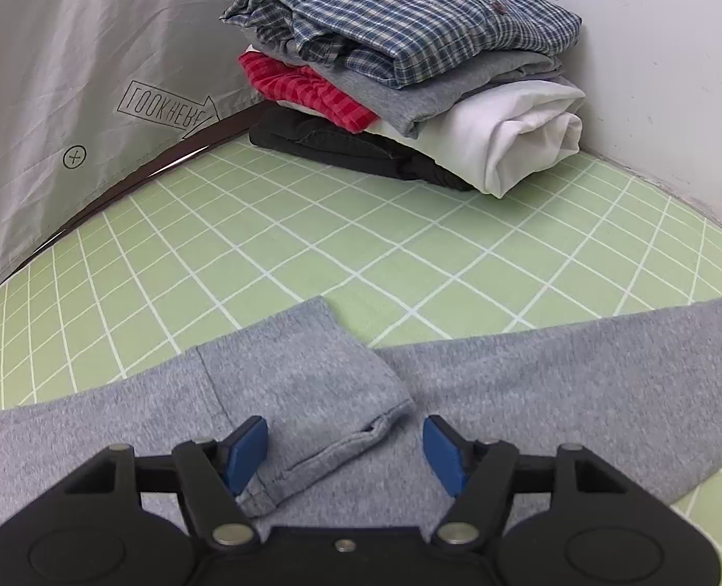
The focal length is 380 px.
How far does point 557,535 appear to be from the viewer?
48mm

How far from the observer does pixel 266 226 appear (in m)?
0.296

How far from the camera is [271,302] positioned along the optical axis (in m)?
0.232

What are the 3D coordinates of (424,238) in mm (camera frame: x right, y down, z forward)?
(44, -38, 263)

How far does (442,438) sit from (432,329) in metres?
0.101

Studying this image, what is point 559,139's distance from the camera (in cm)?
28.5

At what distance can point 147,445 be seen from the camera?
0.144 m

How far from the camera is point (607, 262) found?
0.763 ft

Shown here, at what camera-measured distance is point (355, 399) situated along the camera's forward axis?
162 mm

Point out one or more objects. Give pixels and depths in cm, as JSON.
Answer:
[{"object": "cuff", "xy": [310, 399], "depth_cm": 16.0}]

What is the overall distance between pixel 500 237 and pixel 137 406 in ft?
0.818

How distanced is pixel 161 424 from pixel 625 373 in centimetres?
23.6

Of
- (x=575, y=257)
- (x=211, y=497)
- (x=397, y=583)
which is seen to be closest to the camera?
(x=397, y=583)

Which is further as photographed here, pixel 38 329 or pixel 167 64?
pixel 167 64

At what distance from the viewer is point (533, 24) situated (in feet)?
0.811

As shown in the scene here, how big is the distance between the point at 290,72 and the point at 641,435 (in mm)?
396

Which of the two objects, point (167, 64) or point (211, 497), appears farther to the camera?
point (167, 64)

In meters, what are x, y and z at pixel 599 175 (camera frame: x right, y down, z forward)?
(0.243, -0.125, 0.326)
